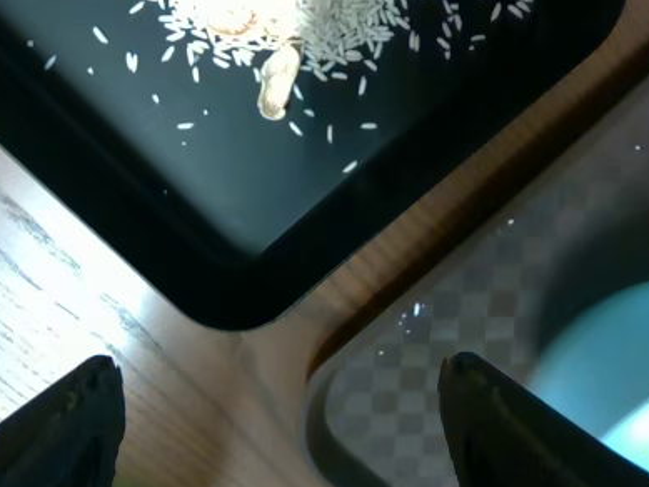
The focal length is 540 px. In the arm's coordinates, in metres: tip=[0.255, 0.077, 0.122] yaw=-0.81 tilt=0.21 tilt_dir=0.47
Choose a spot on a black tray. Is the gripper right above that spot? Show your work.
Black tray: pixel (231, 212)
Where the gripper would land: (256, 193)
Offset right in the picture ~ -0.010 m
Offset up in the picture ~ -0.008 m
Picture right, in the arm's axes = (cos(yaw), sin(yaw)) = (cos(-0.81), sin(-0.81)) = (0.689, -0.724)
Picture up, in the arm's axes = (-sin(yaw), cos(yaw)) = (0.724, 0.689)
Move = offset right * picture right + offset up * picture up = -0.010 * (0.689, -0.724) + (-0.008) * (0.724, 0.689) = (-0.013, 0.002) m
Target = tip + move = (0.255, 0.077) + (-0.013, 0.002) = (0.242, 0.079) m
Distance to move = sqrt((-0.013)**2 + 0.002**2) = 0.013 m
Lined up (within 0.02 m)? 0.013 < 0.02, so yes
